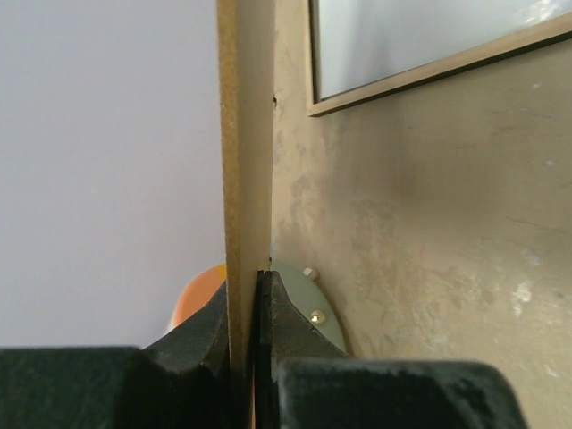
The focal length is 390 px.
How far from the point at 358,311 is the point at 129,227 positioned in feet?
1.270

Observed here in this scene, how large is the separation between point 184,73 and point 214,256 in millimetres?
334

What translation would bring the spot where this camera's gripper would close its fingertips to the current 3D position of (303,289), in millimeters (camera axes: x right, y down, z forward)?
(37, 84, 420)

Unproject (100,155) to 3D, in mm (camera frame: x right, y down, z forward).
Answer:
(-296, -93, 603)

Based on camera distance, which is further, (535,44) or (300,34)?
(300,34)

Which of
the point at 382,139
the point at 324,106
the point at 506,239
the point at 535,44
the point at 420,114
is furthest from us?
the point at 324,106

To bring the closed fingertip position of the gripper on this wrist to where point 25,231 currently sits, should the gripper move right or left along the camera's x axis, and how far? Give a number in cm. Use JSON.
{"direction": "left", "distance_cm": 36.7}

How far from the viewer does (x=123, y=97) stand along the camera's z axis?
0.625m

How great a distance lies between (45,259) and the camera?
556 mm

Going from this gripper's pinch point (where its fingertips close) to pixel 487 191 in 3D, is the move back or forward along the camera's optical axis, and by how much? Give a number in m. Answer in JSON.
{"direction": "forward", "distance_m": 0.246}

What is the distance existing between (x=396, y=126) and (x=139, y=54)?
0.447m

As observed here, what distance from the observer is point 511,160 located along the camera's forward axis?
1.224 feet

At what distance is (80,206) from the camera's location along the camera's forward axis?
22.99 inches

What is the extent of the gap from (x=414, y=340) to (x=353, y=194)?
0.207 metres

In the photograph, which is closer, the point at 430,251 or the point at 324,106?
the point at 430,251

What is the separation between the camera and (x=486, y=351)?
40.4 cm

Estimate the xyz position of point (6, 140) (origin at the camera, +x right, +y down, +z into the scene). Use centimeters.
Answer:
(-40.0, -10.6, 53.5)

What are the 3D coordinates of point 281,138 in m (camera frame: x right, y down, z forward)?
(-0.009, -0.136, 0.688)

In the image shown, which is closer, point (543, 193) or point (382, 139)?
point (543, 193)

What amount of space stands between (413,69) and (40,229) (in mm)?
557

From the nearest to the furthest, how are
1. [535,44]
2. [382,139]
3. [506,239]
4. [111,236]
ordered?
[535,44]
[506,239]
[382,139]
[111,236]

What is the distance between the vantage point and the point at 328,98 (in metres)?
0.579

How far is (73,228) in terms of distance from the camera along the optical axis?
57.8 centimetres

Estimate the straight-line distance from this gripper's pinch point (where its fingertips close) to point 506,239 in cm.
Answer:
32.7

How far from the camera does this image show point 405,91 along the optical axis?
468 mm

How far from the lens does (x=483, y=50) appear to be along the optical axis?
38.9 cm

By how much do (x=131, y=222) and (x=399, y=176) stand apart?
1.389 feet
